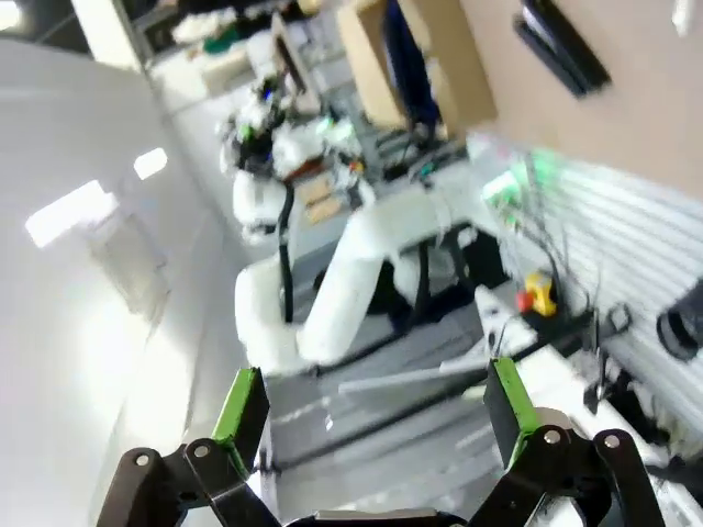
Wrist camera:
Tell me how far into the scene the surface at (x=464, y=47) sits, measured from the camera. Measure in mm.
460
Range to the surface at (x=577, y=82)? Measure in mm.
301
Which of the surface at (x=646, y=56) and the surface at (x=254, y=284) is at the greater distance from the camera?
surface at (x=254, y=284)
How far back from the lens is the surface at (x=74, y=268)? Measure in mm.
2043
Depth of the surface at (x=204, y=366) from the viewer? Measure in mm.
3205
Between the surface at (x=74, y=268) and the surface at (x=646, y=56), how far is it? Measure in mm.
2660
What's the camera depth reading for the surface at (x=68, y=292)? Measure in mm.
1904
